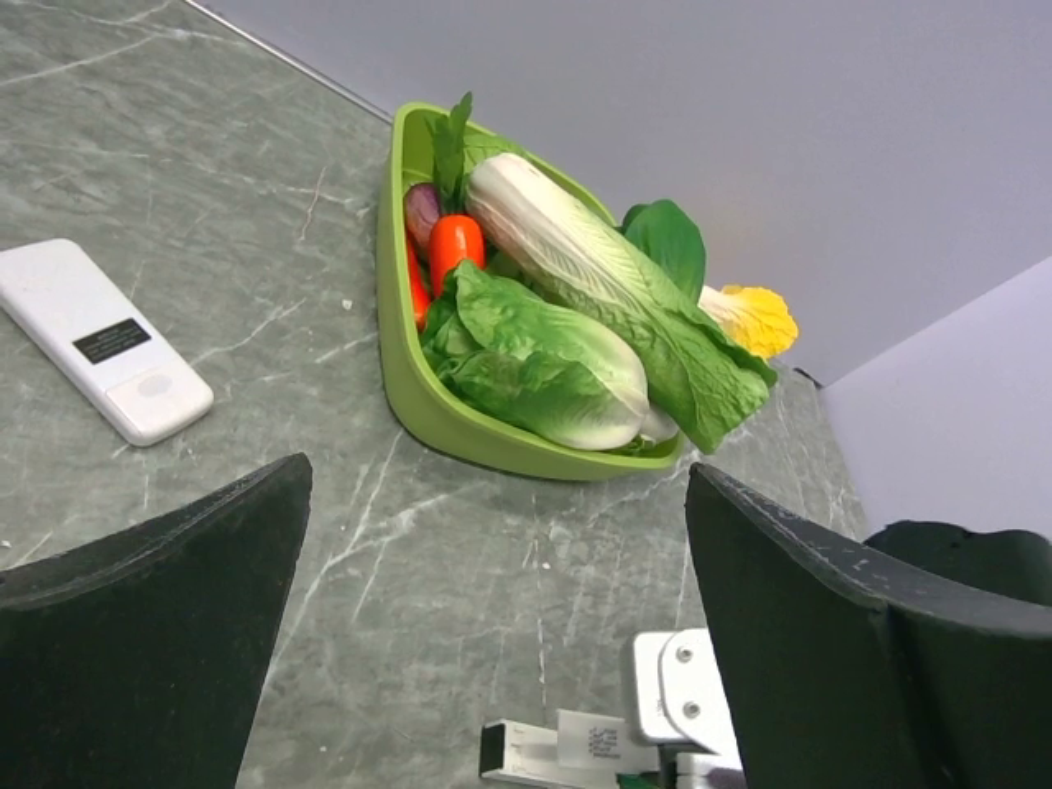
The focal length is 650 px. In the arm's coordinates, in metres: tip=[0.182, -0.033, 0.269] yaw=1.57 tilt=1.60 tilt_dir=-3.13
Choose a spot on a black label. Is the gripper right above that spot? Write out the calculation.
Black label: pixel (110, 341)
Going straight down, the gripper lands at: (184, 716)
Gap right in the image ≈ -0.107 m
Gap up in the image ≈ 0.176 m
Image right, in the arm's axes = (cos(yaw), sin(yaw)) = (cos(1.57), sin(1.57)) = (0.001, 1.000)
Image up, in the arm's axes = (-sin(yaw), cos(yaw)) = (-1.000, 0.001)
Move = gap right × image right + gap up × image up = -0.107 × (0.001, 1.000) + 0.176 × (-1.000, 0.001) = (-0.176, -0.107) m
Target = tip + move = (0.182, -0.033) + (-0.176, -0.107) = (0.006, -0.140) m
Distance to move = √((-0.176)² + (-0.107)²) = 0.206 m
Lined up (within 0.02 m)? 0.206 ≥ 0.02, so no
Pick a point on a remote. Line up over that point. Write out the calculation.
Remote: pixel (56, 295)
Going straight down, the gripper lands at: (184, 716)
Gap right in the image ≈ -0.142 m
Gap up in the image ≈ 0.192 m
Image right, in the arm's axes = (cos(yaw), sin(yaw)) = (cos(1.57), sin(1.57)) = (0.001, 1.000)
Image up, in the arm's axes = (-sin(yaw), cos(yaw)) = (-1.000, 0.001)
Move = gap right × image right + gap up × image up = -0.142 × (0.001, 1.000) + 0.192 × (-1.000, 0.001) = (-0.192, -0.142) m
Target = tip + move = (0.182, -0.033) + (-0.192, -0.142) = (-0.010, -0.175) m
Distance to move = √((-0.192)² + (-0.142)²) = 0.239 m
Lined up before the move (within 0.02 m)? 0.239 ≥ 0.02, so no
